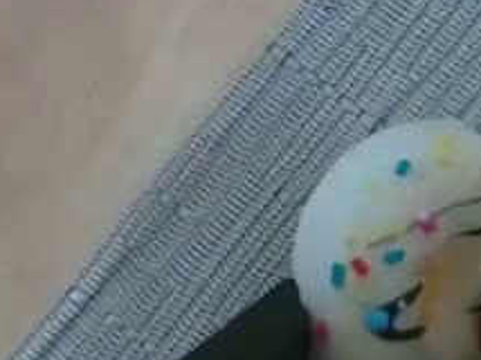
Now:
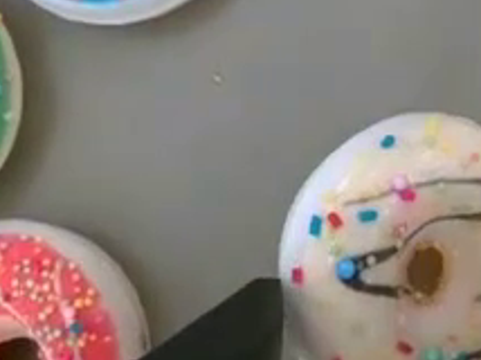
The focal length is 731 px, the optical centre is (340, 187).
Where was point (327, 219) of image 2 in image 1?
moved
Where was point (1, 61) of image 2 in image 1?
out of view
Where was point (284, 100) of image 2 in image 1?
out of view
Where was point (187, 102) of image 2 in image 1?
out of view
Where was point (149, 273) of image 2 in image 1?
out of view
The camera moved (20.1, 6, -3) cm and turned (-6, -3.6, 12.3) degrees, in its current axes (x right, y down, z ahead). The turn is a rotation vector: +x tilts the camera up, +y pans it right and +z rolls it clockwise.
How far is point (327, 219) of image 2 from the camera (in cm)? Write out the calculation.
Match in image 1: it moved, so can't triangulate
Depth by eye ≈ 10.8 cm
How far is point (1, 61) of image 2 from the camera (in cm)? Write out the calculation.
Match in image 1: out of view, so can't triangulate
Depth by eye ≈ 12.6 cm
